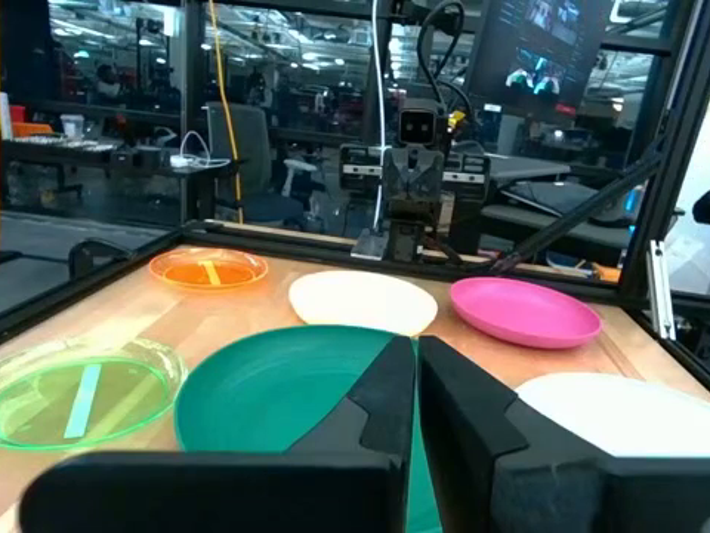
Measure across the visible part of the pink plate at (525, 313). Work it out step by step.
Physical size ≈ 18.5 cm
Edges: (452, 299), (600, 329)
Apparent size = √((600 − 452)² + (329 − 299)²) = 151 px
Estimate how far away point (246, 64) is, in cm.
328.1
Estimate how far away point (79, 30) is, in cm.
319.2
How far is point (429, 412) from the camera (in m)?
0.089
